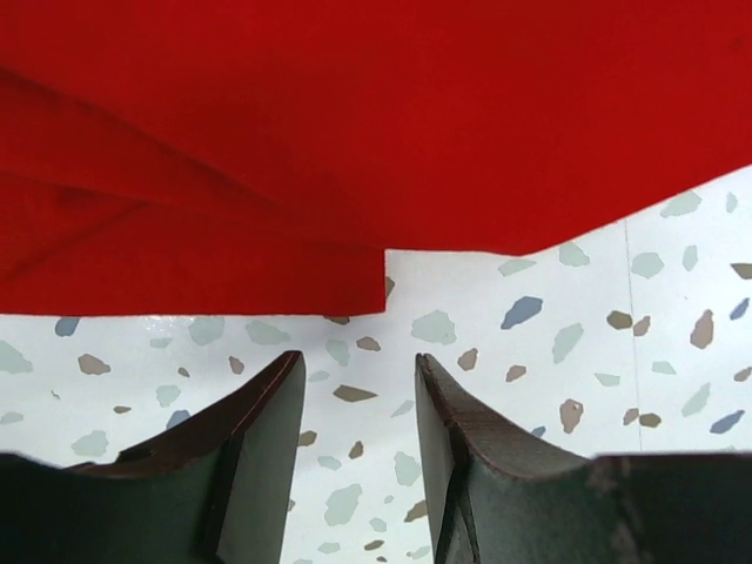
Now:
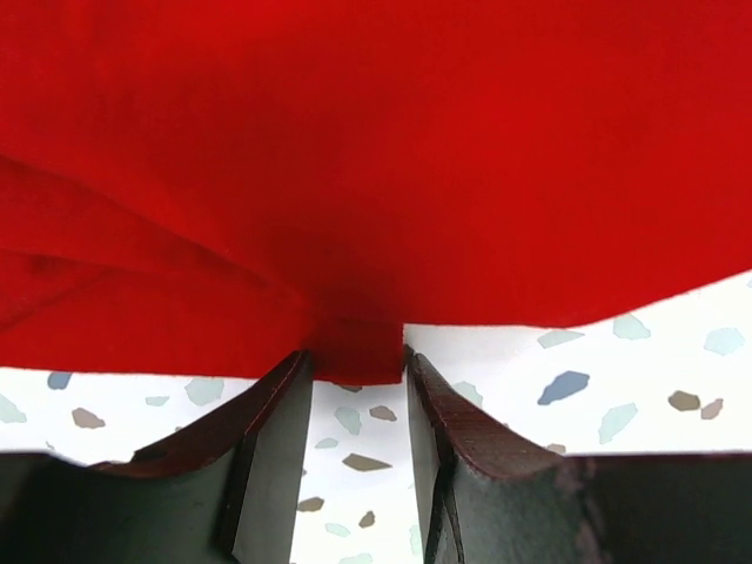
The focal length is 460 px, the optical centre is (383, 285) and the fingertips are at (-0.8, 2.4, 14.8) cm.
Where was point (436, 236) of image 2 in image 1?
[411, 174]
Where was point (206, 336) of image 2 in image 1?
[209, 275]
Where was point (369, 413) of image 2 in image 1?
[356, 344]
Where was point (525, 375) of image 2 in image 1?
[489, 301]
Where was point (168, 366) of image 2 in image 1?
[173, 306]
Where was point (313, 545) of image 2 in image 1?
[307, 481]
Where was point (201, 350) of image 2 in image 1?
[204, 289]
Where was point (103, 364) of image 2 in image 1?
[111, 307]
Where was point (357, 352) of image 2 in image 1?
[346, 283]
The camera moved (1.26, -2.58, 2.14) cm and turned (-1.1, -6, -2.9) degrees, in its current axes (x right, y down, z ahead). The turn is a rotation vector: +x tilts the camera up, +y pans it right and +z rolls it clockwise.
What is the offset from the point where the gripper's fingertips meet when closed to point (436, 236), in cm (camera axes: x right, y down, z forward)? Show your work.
Same point in image 1: (411, 174)
Lens distortion: small
Without the rotation = (411, 174) rotated by (1.1, 6, 2.9) degrees = (466, 166)
Shift in y = 166 − 236 = -70 px
Pixels from centre = 166 − 285 = -119 px
Depth = (focal length × move down − pixels from centre × move ahead) / shift = (460 × (-2.58) − (-119) × 2.14) / (-70) = (-1186.8 − (-254.66)) / (-70) = -932.14 / (-70) = 13.3 cm
Right of the camera = (x − centre x) × depth / focal length = (436 − 383) × 13.3 / 460 = 1.5 cm
Down from the camera = (y − centre y) × depth / focal length = (236 − 285) × 13.3 / 460 = -1.4 cm
Offset = (right, down, depth) − fingertips = (1.5, -1.4, 13.3) − (-0.8, 2.4, 14.8) = (2.3, -3.8, -1.5) cm
Between the fingers? no
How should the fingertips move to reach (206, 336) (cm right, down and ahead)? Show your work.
Same point in image 1: (209, 275)
Lens distortion: small
Without the rotation = (209, 275) rotated by (1.1, 6, 2.9) degrees = (263, 259)
Shift in y = 259 − 336 = -77 px
Pixels from centre = 259 − 285 = -26 px
Depth = (focal length × move down − pixels from centre × move ahead) / shift = (460 × (-2.58) − (-26) × 2.14) / (-77) = (-1186.8 − (-55.64)) / (-77) = -1131.16 / (-77) = 14.7 cm
Right of the camera = (x − centre x) × depth / focal length = (206 − 383) × 14.7 / 460 = -5.7 cm
Down from the camera = (y − centre y) × depth / focal length = (336 − 285) × 14.7 / 460 = 1.6 cm
Offset = (right, down, depth) − fingertips = (-5.7, 1.6, 14.7) − (-0.8, 2.4, 14.8) = (-4.9, -0.8, -0.1) cm
Between the fingers? maybe
